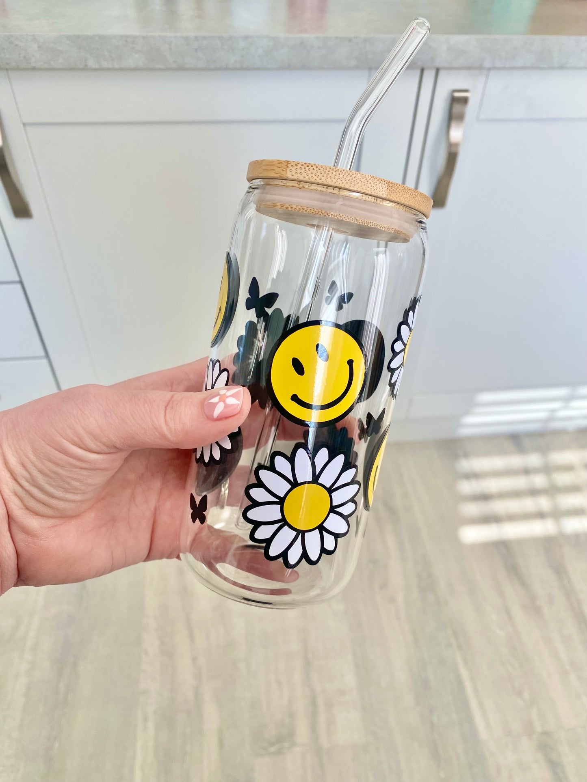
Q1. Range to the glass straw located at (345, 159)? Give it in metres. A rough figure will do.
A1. About 0.24m.

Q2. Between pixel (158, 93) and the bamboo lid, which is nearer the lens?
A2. The bamboo lid.

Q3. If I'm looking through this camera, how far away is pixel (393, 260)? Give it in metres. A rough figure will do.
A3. About 0.25m.

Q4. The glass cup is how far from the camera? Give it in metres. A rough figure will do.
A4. About 0.23m.

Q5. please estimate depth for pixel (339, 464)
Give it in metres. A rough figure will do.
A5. About 0.25m.

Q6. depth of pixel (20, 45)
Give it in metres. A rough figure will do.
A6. About 0.34m.

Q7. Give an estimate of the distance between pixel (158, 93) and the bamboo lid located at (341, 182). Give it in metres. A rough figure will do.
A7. About 0.19m.

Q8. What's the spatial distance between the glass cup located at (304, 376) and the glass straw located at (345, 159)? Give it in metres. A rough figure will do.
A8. About 0.08m.

